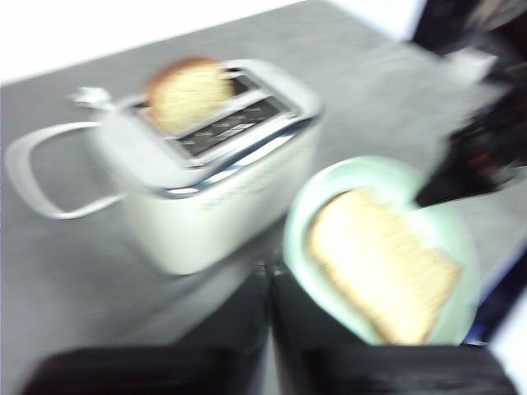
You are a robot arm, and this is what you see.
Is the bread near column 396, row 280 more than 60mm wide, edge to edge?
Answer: Yes
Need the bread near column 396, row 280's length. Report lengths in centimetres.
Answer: 13.7cm
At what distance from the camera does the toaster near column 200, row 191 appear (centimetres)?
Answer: 35.9cm
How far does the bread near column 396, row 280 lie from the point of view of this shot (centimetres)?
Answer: 31.3cm
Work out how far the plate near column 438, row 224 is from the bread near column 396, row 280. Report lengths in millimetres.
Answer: 80mm
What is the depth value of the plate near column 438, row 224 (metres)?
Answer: 0.354m
